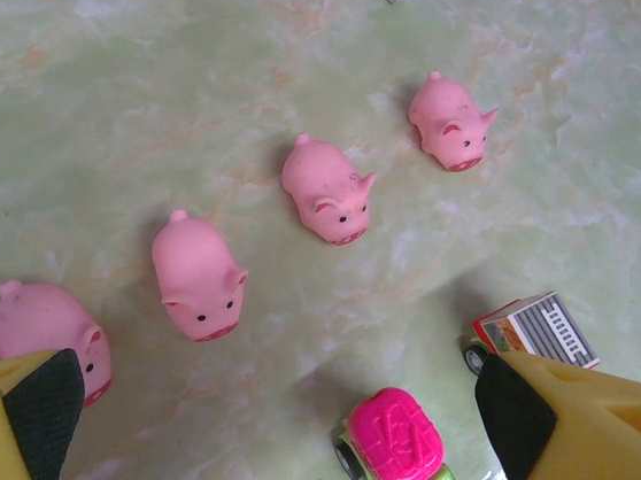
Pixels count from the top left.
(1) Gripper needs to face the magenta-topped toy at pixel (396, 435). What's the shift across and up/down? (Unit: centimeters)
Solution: Right 4 cm / down 6 cm.
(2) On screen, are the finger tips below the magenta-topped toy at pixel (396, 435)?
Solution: No.
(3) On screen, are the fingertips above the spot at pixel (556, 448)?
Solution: Yes.
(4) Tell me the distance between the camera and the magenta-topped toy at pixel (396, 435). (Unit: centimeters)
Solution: 14 cm.
